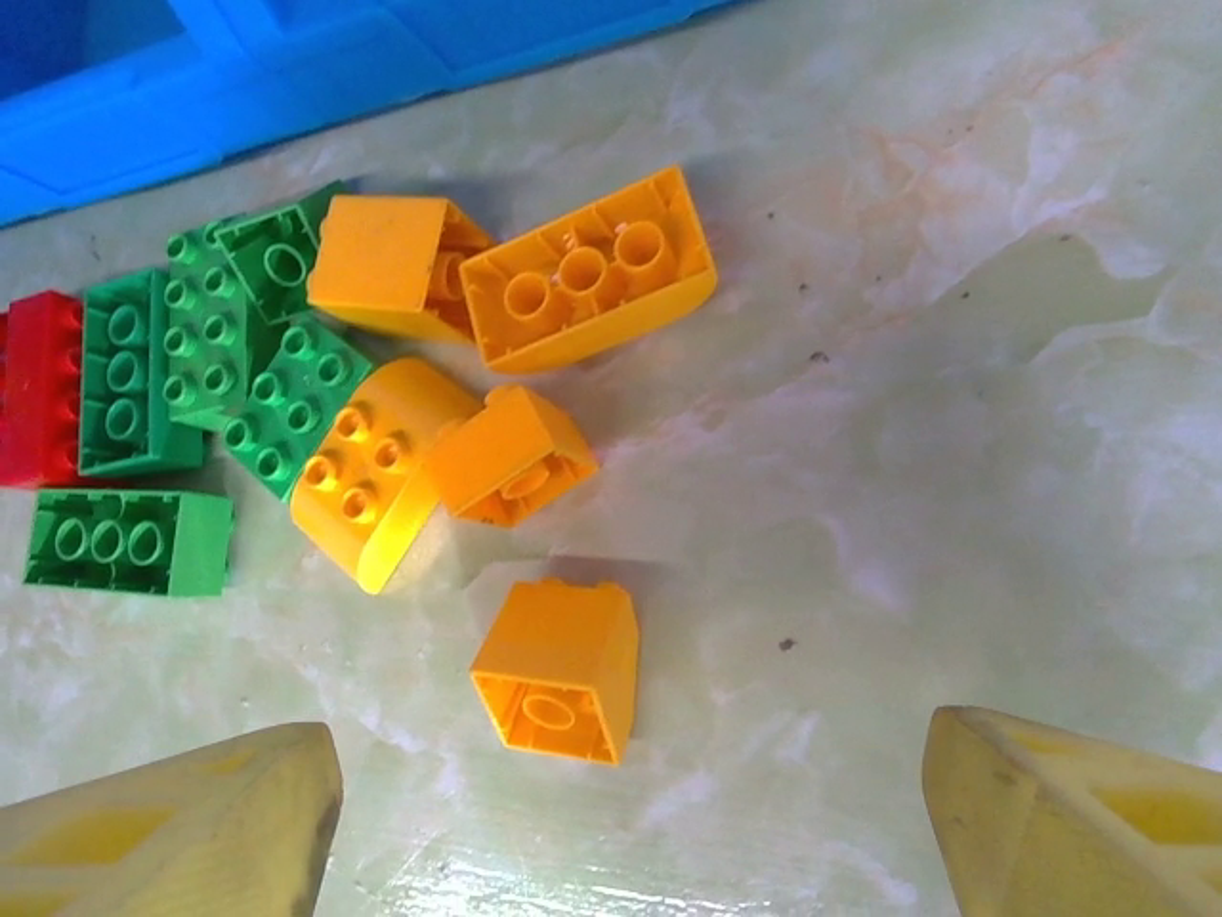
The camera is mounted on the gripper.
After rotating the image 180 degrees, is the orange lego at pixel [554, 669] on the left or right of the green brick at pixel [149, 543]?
left
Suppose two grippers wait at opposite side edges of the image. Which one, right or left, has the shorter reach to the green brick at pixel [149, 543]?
left
